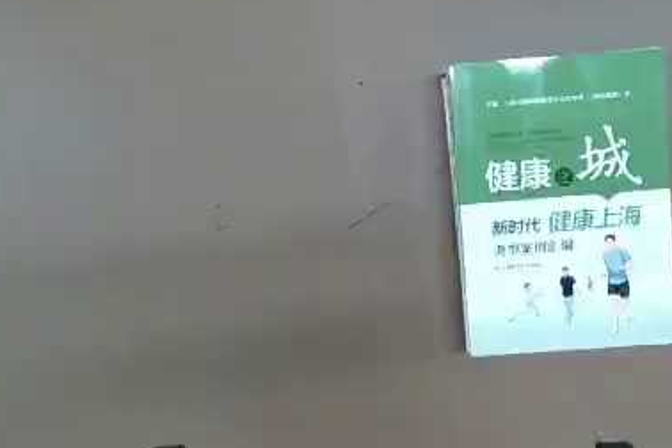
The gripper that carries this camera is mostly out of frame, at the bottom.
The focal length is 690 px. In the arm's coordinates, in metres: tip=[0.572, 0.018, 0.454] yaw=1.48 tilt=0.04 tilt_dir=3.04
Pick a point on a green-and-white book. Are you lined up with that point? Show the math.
Green-and-white book: pixel (566, 203)
Where the gripper would land: (428, 230)
Offset right in the image ~ 0.112 m
Offset up in the image ~ 0.024 m
Image right, in the arm's axes = (cos(yaw), sin(yaw)) = (cos(1.48), sin(1.48)) = (0.091, 0.996)
Image up, in the arm's axes = (-sin(yaw), cos(yaw)) = (-0.996, 0.091)
Move = offset right * image right + offset up * image up = 0.112 * (0.091, 0.996) + 0.024 * (-0.996, 0.091) = (-0.014, 0.114) m
Goal = tip + move = (0.572, 0.018) + (-0.014, 0.114) = (0.558, 0.132) m
Length of the move = sqrt((-0.014)**2 + 0.114**2) = 0.115 m
Lined up (within 0.02 m)? 0.115 >= 0.02, so no
